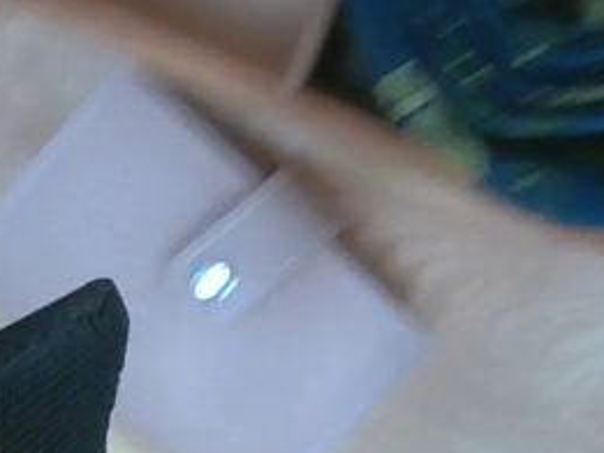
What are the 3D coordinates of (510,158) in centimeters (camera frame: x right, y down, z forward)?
(4.3, -1.4, 20.0)

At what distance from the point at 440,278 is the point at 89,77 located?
4.23 inches

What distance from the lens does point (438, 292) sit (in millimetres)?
270

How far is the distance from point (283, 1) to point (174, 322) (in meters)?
0.086

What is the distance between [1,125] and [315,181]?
8.5 centimetres

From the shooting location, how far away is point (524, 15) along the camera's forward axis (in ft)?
0.689

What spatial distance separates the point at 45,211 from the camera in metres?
0.254

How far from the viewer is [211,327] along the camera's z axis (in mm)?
256

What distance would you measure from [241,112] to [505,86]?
0.084 metres

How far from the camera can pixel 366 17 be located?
0.640ft

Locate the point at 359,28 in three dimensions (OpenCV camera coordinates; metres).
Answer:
(0.012, -0.039, 0.196)

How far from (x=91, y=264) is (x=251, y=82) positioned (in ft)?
0.234

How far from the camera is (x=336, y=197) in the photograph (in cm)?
26.8

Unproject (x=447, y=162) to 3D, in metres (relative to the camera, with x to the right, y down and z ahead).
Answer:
(0.030, -0.013, 0.201)

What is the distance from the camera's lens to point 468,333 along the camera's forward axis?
0.272m

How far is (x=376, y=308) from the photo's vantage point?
0.253 metres

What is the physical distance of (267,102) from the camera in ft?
0.702
